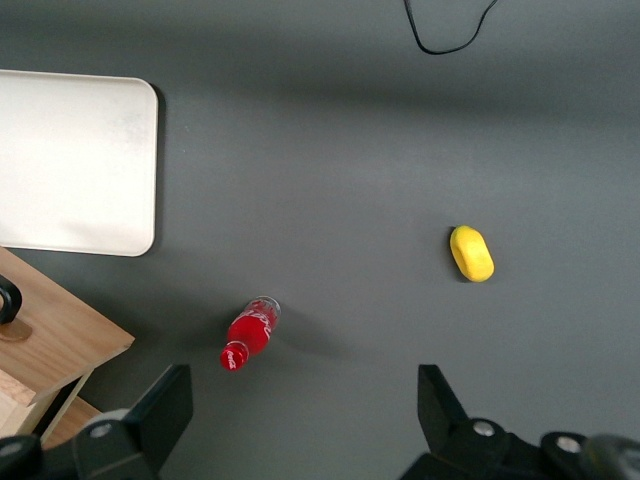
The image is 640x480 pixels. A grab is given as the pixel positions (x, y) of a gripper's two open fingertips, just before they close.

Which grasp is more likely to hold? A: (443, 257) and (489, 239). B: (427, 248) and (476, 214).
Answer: A

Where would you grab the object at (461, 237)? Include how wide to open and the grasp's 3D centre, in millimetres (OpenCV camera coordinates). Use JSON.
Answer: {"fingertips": [[444, 272], [493, 238]], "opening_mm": 88, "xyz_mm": [217, 23, 577]}

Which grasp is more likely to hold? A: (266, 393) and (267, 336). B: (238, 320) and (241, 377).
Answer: B

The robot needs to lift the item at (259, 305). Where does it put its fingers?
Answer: [[227, 327], [259, 361]]

